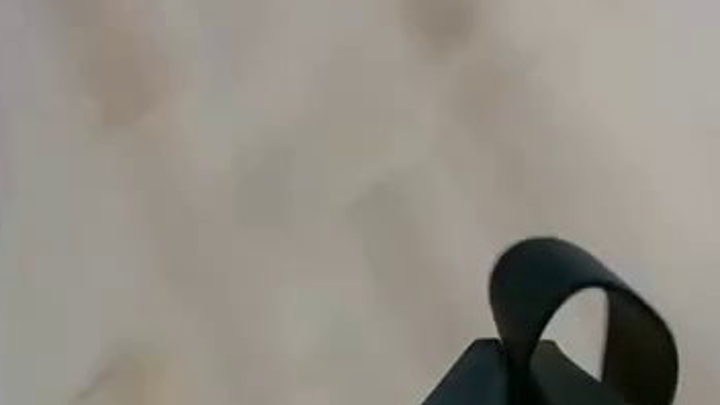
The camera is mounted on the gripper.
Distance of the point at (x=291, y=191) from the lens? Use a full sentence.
Relative to the camera, the point at (x=291, y=191) sits at a depth of 24.6 centimeters.
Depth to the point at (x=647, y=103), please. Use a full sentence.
From where the picture was taken, the point at (x=647, y=103) is about 20.4 centimeters away.
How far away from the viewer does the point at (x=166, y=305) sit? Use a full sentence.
The camera's distance to the point at (x=166, y=305) comes out to 25.1 centimeters.
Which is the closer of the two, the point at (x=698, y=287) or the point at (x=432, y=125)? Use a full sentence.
Depth-wise, of the point at (x=698, y=287) and the point at (x=432, y=125), the nearer is the point at (x=698, y=287).
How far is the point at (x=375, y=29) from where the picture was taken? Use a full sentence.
By my estimate, the point at (x=375, y=29) is 25.3 centimeters from the camera.
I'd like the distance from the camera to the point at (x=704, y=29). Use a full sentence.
In camera coordinates, the point at (x=704, y=29) has a depth of 20.3 centimeters.
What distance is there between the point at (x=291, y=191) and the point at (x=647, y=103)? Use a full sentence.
As the crow flies, the point at (x=291, y=191) to the point at (x=647, y=103) is 12.5 centimeters.
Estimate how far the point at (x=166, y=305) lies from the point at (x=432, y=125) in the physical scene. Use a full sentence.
The 3D distance between the point at (x=432, y=125) and the point at (x=166, y=305) comes to 11.6 centimeters.
